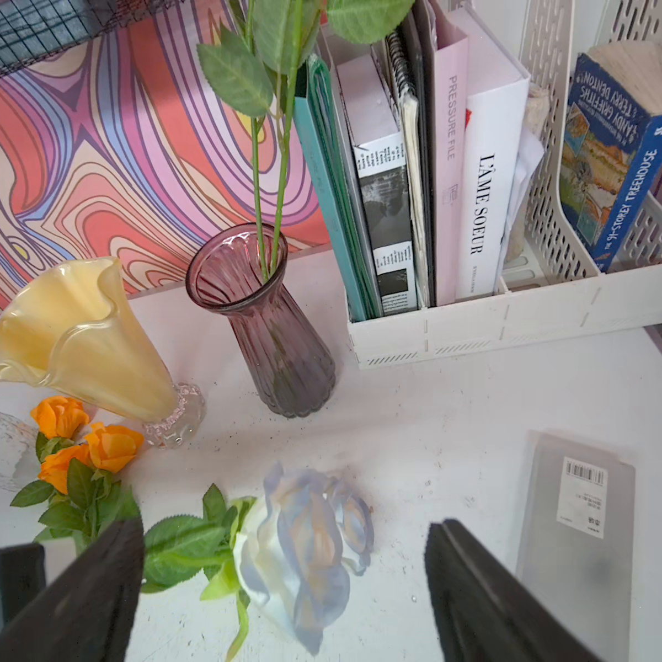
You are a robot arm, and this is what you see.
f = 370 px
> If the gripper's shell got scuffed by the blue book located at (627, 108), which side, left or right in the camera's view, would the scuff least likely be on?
Left.
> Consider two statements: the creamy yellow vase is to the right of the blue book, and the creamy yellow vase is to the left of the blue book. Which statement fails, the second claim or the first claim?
The first claim.
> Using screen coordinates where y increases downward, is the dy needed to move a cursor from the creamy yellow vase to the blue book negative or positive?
Negative.
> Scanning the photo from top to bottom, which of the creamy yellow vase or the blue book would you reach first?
The blue book.
